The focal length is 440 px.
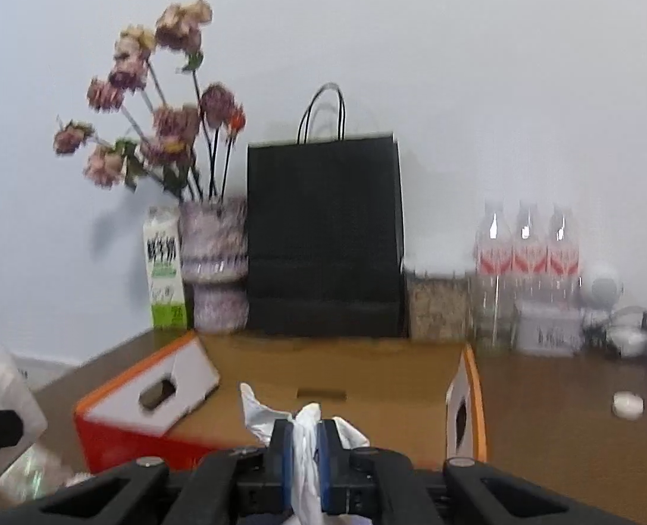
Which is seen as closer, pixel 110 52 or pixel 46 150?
pixel 110 52

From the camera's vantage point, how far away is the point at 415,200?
0.77 metres

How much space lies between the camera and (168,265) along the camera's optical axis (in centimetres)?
81.1

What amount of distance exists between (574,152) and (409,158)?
30.5 cm

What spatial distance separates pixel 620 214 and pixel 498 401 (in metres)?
0.47

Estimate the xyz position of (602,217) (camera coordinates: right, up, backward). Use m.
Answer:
(0.501, 0.097, -0.685)

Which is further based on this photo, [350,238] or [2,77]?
[2,77]

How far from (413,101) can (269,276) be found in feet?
1.32

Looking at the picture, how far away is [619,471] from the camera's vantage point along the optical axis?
0.31 metres

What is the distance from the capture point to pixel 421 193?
0.77m

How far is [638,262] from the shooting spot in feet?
2.21

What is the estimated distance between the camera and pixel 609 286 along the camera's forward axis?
25.08 inches

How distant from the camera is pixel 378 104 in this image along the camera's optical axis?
765 millimetres

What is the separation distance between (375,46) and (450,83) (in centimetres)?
15.1

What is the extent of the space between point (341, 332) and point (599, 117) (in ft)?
2.01

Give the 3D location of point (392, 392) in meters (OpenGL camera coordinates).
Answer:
(0.079, -0.145, -0.480)

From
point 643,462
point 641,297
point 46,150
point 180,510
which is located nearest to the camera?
point 180,510

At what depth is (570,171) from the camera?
691 mm

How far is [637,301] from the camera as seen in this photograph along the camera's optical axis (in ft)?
2.23

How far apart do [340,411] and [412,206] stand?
16.97 inches

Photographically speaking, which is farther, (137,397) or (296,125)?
(296,125)

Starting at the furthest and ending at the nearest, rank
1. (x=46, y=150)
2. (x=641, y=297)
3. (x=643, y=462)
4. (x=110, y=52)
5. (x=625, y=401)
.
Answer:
(x=46, y=150), (x=110, y=52), (x=641, y=297), (x=625, y=401), (x=643, y=462)

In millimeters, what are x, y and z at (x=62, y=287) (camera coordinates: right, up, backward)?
(-686, -47, -1023)
